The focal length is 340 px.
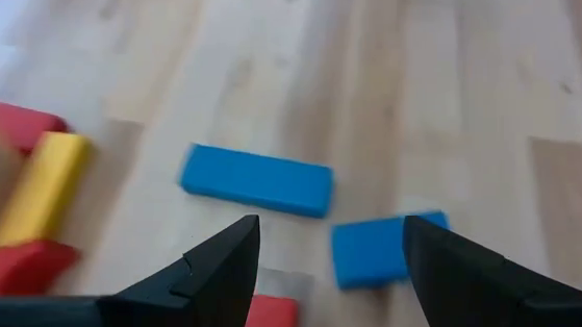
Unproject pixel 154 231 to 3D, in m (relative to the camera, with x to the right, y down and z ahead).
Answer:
(-0.083, 0.042, 0.206)

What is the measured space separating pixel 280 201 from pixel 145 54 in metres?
0.173

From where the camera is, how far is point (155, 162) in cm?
22.8

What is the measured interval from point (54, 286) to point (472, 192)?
255 millimetres

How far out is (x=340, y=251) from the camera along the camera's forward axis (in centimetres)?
16.6

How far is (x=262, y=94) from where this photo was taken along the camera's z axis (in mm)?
251

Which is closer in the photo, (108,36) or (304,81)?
(304,81)

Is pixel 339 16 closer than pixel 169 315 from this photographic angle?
No

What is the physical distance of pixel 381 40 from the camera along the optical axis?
271 mm

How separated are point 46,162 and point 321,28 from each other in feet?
0.719

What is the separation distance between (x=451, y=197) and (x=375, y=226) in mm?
68

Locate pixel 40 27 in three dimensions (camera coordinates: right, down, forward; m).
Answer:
(-0.212, -0.115, 0.293)

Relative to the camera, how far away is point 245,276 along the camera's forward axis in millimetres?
87

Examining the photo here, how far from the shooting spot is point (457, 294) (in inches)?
2.90

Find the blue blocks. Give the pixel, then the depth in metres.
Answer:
(256,180), 0.203 metres

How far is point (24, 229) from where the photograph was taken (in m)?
0.193

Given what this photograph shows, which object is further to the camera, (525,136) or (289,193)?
(525,136)

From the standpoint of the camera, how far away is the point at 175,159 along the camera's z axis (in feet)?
0.748
